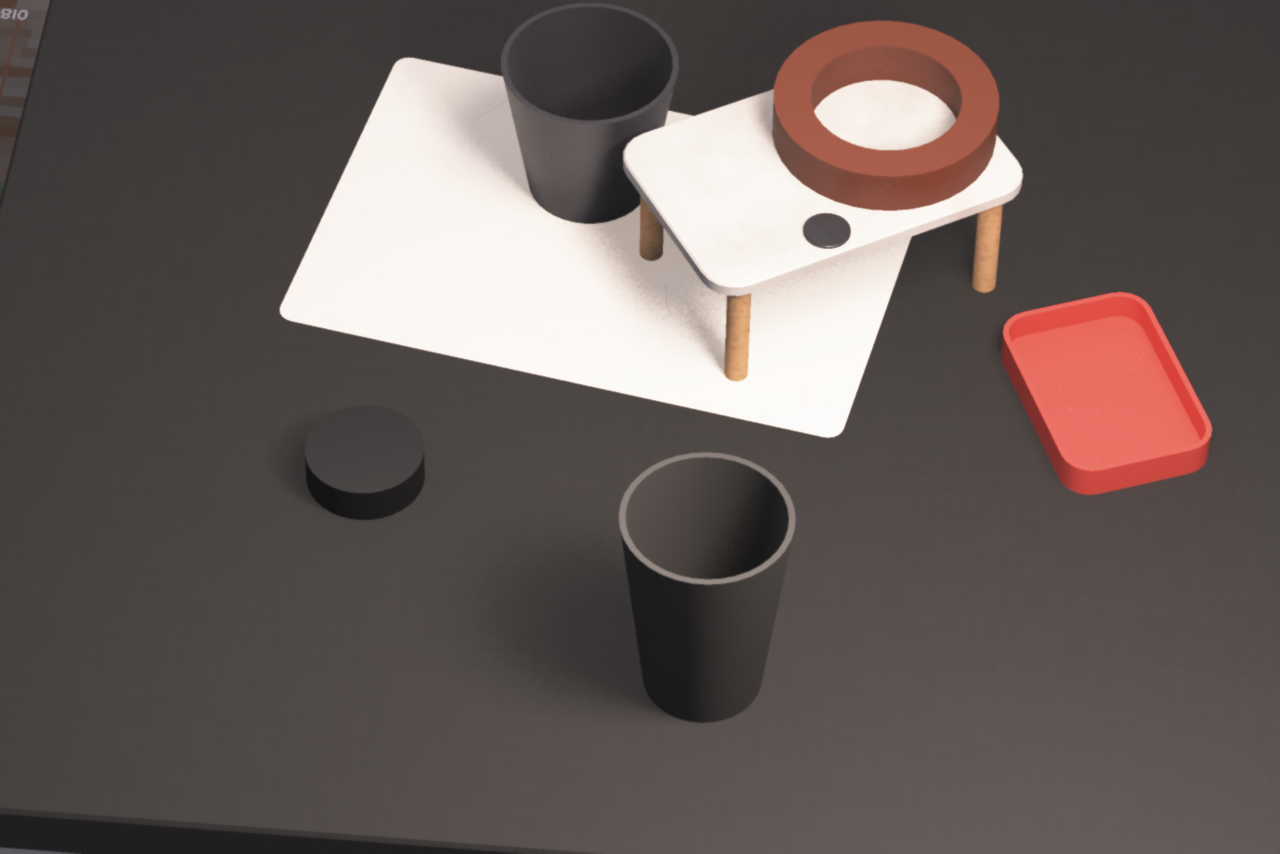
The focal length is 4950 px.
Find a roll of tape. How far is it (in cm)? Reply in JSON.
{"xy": [875, 168], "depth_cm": 244.8}
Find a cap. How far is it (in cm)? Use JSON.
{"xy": [365, 462], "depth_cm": 241.9}
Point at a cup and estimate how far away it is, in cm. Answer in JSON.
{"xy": [705, 579], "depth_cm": 224.6}
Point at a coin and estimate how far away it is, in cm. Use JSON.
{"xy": [826, 230], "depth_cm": 245.0}
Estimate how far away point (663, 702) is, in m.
2.33
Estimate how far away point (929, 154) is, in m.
2.46
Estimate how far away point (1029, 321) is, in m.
2.50
